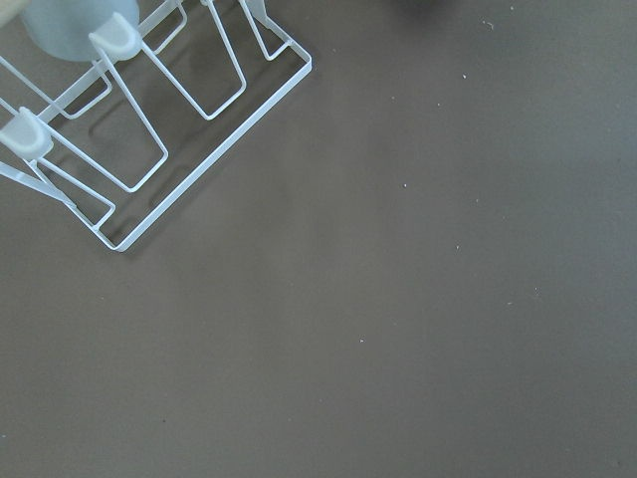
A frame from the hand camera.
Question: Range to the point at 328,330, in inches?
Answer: 15 inches

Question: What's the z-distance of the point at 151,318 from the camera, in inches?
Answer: 15 inches

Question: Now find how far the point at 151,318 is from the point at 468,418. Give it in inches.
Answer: 10 inches

